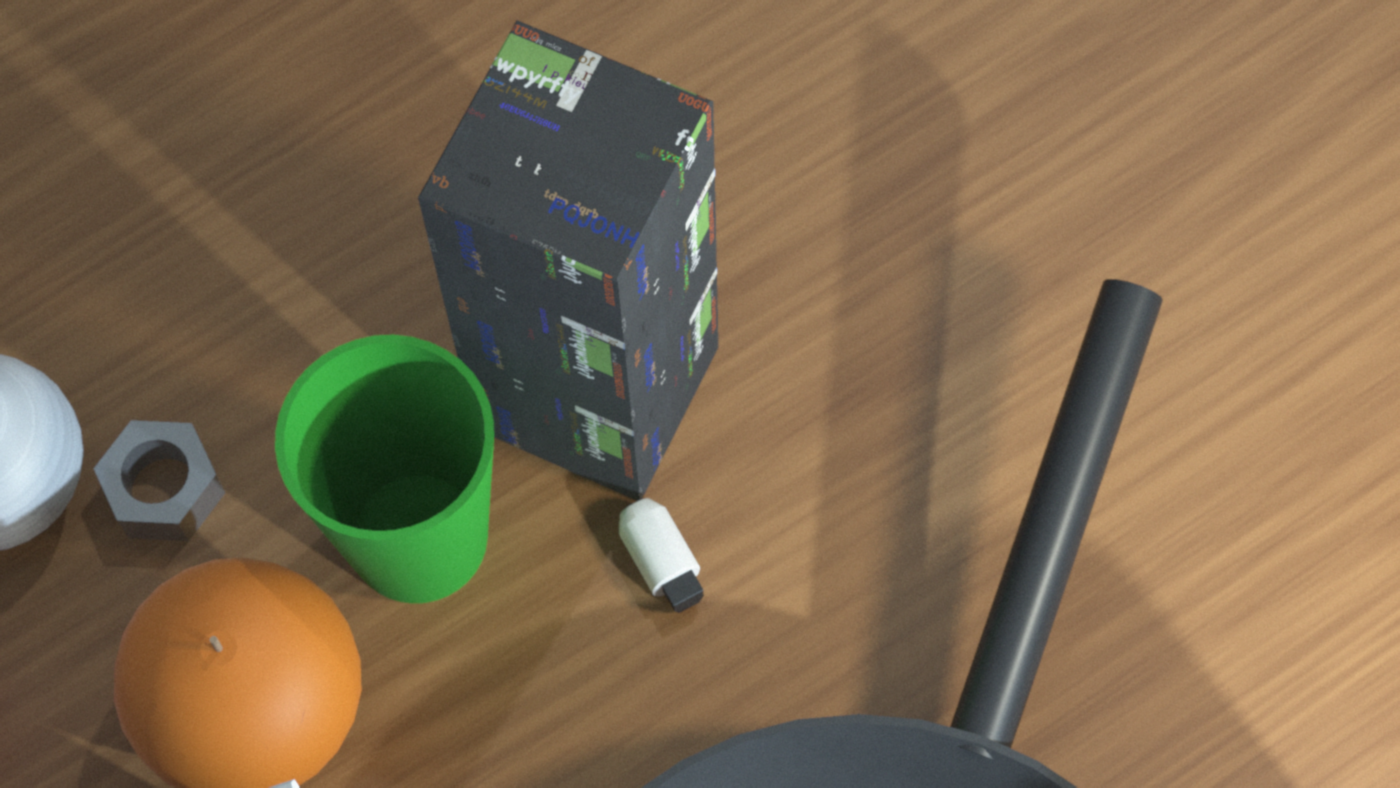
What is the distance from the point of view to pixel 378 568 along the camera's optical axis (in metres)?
0.97

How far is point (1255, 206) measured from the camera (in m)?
1.08

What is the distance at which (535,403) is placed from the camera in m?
0.99

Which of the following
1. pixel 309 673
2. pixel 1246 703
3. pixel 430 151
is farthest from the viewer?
pixel 430 151

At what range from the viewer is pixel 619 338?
898 mm

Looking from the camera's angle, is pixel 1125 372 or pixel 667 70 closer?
pixel 1125 372

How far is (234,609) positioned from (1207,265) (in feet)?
1.27

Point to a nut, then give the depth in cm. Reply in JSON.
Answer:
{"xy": [142, 453], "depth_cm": 104.0}

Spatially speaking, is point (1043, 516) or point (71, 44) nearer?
point (1043, 516)

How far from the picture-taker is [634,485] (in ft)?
3.37

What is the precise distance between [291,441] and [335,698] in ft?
0.29

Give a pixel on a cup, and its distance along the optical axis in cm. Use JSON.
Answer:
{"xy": [393, 462], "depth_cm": 103.1}

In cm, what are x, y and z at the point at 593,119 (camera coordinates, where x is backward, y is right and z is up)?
(-87.6, -3.3, 8.4)

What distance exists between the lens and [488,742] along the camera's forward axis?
1011mm

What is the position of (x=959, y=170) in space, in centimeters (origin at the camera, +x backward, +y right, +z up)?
(-109.0, 9.9, 8.6)

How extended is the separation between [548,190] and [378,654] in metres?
0.23

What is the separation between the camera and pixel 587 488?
1045 millimetres

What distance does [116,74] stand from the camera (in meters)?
1.11

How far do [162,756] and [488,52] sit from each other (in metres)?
0.32
